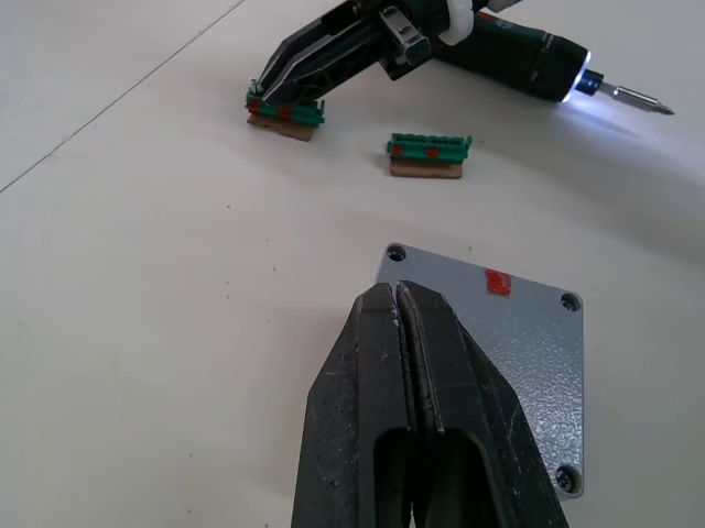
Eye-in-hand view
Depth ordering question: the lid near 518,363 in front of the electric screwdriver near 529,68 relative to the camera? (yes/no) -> yes
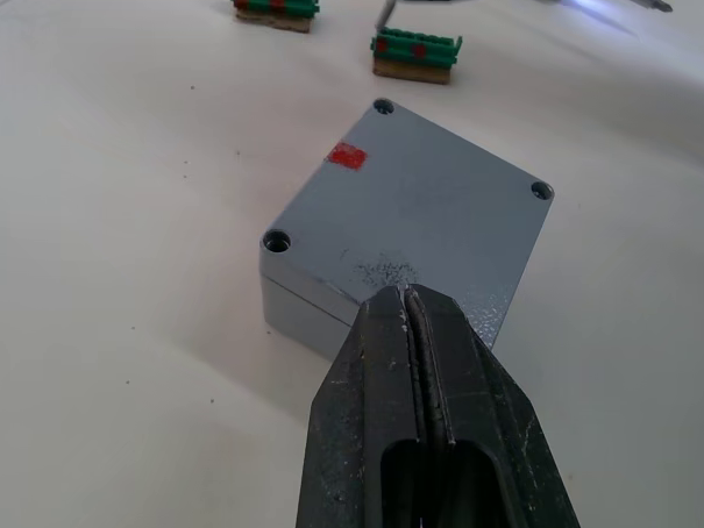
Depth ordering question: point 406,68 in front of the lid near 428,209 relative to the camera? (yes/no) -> no
